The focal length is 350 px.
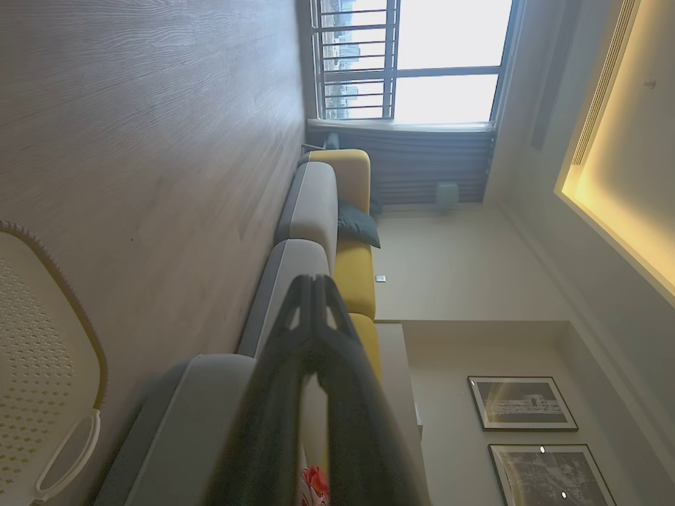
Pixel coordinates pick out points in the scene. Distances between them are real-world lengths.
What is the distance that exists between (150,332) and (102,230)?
0.958 ft

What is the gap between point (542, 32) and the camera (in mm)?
3085

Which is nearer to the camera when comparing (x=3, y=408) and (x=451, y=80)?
(x=3, y=408)

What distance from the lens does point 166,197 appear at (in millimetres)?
906

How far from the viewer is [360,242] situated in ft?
9.623

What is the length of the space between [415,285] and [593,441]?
158.8 centimetres

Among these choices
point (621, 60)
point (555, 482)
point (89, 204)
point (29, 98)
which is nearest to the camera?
point (29, 98)

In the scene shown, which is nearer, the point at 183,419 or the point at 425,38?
the point at 183,419

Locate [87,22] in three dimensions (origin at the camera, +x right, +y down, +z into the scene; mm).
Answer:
(-483, -447, 614)

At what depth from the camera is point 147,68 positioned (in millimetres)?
815

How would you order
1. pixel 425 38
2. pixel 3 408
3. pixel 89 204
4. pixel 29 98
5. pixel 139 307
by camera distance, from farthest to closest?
pixel 425 38 > pixel 139 307 > pixel 89 204 > pixel 29 98 > pixel 3 408

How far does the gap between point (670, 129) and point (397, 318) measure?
234.6 cm

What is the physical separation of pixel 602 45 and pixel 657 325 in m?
2.096

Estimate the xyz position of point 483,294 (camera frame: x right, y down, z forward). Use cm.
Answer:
(122.6, 35.5, 297.2)

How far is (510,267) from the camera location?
3252 mm

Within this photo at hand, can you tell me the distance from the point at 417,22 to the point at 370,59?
55.4 cm

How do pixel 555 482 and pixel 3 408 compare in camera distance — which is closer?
pixel 3 408

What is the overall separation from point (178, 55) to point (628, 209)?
3.270m

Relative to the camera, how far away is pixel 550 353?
114.69 inches

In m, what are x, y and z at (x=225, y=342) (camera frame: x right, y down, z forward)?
(-0.435, 0.347, 1.317)

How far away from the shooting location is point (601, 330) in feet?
8.850

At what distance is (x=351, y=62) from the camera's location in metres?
3.605

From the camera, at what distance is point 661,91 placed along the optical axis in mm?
2424
